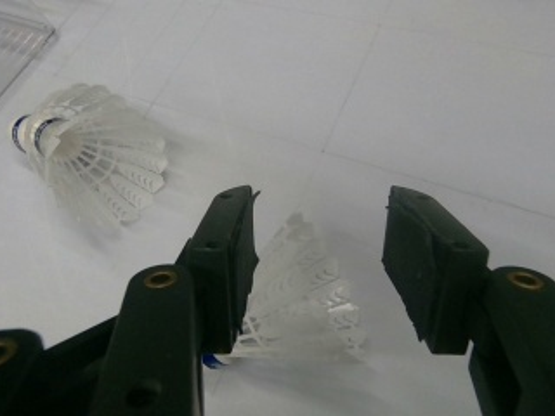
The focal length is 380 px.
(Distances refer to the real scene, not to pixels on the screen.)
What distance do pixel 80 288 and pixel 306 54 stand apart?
19.4cm

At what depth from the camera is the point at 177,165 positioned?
0.745 feet

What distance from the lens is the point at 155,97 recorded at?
0.253 metres

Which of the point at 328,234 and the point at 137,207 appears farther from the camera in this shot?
the point at 137,207

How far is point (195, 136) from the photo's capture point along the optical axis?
234 millimetres

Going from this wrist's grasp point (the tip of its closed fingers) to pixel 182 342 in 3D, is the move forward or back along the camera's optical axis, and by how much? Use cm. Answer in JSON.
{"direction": "back", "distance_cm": 5.5}

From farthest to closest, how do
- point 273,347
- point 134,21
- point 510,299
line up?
point 134,21, point 273,347, point 510,299

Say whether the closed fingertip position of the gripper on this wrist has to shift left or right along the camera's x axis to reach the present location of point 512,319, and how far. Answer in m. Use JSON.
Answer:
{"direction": "right", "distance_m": 0.025}

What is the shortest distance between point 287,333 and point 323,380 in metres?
0.046

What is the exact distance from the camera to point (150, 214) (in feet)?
0.712

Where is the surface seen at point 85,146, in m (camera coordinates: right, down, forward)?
(-0.118, -0.038, 0.236)

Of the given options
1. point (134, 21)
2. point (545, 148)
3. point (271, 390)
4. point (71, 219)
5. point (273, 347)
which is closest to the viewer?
point (273, 347)

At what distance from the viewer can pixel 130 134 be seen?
230 millimetres

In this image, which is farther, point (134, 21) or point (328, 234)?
point (134, 21)

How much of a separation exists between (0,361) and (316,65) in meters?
0.227

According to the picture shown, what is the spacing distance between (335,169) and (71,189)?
0.520 ft

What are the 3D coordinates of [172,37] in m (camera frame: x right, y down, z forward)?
(-0.076, -0.123, 0.274)

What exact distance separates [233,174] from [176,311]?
0.520 feet

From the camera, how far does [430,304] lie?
7.5cm

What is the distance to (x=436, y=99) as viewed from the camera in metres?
0.215

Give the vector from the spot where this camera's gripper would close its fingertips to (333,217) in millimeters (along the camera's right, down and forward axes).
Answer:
(17, -1, 84)

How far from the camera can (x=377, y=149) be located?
8.19 inches

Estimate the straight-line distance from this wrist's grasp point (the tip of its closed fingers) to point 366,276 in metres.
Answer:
0.080

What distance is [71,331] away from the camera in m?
0.196

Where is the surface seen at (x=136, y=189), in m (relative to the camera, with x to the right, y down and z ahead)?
(-0.083, -0.011, 0.226)

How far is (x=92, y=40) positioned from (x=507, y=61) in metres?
0.288

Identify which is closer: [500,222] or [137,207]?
[500,222]
